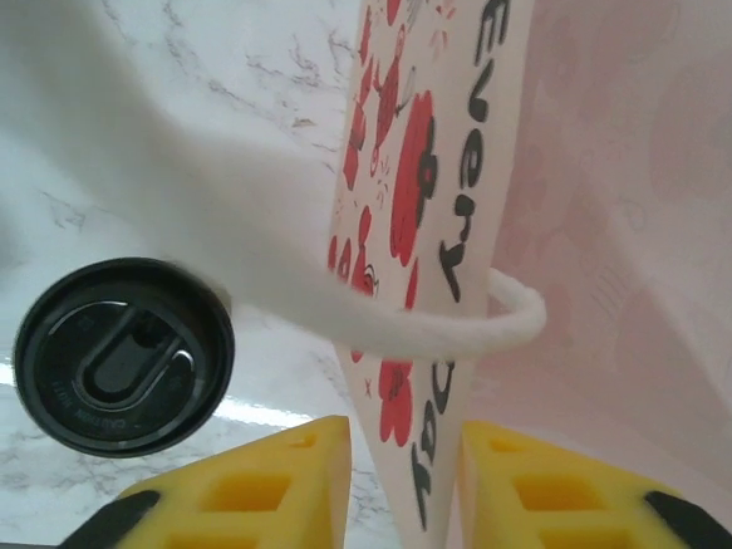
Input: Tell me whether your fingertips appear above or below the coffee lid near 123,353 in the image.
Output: Below
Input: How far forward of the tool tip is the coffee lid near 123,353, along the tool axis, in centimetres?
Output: 9.7 centimetres
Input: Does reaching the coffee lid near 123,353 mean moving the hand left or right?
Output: Left
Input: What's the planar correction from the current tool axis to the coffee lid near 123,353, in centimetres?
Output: Left 11.7 centimetres; down 5.2 centimetres
